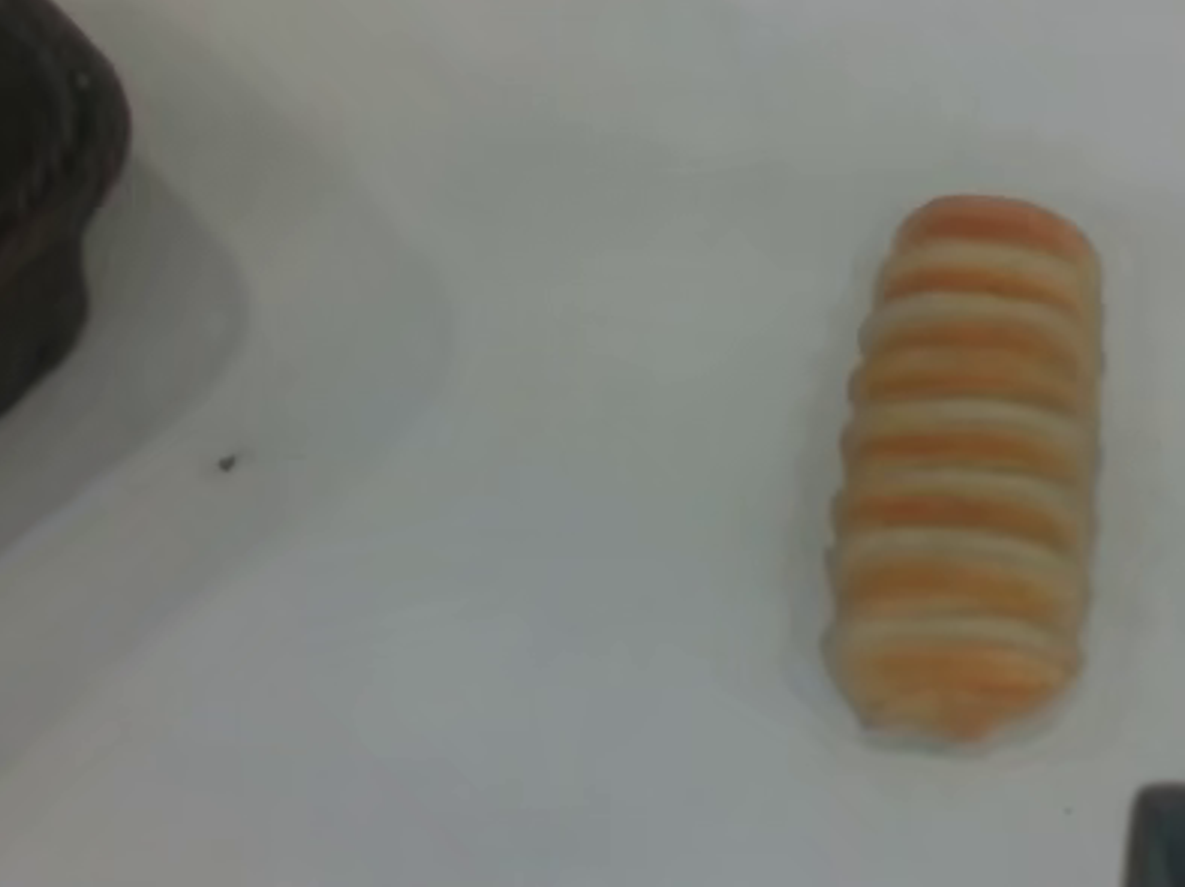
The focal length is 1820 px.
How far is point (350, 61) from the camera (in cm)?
56.1
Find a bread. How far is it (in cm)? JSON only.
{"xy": [966, 470], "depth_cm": 43.9}
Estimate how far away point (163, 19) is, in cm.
57.4
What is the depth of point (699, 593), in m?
0.472
